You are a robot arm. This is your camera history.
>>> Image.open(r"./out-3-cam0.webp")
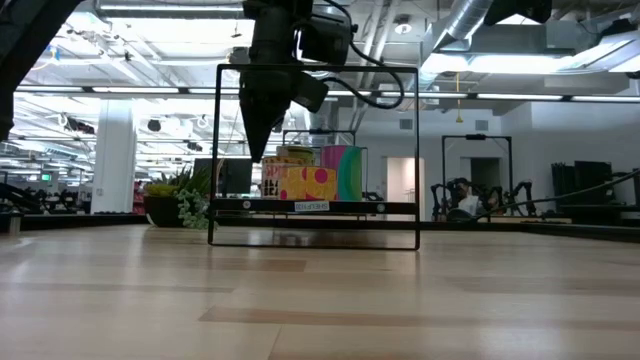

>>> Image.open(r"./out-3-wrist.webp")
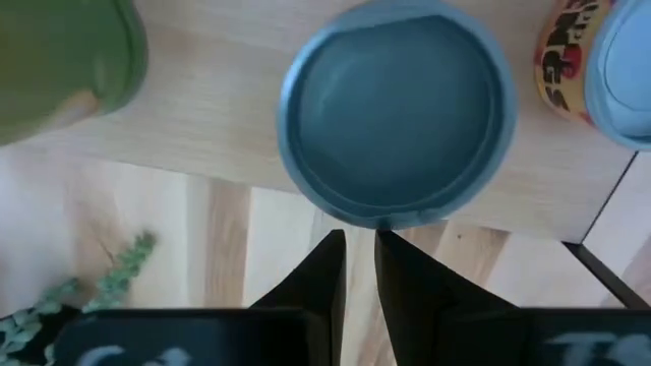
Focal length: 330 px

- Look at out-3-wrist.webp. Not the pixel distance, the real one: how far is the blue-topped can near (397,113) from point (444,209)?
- 0.037 meters.
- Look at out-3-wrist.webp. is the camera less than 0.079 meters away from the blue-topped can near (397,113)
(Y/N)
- N.
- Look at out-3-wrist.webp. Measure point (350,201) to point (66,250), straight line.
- 0.248 meters.
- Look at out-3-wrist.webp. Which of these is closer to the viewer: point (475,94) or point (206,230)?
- Point (475,94).
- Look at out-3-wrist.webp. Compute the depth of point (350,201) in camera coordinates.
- 0.118 meters.
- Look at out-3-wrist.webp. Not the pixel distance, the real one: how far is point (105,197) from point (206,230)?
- 0.073 meters.
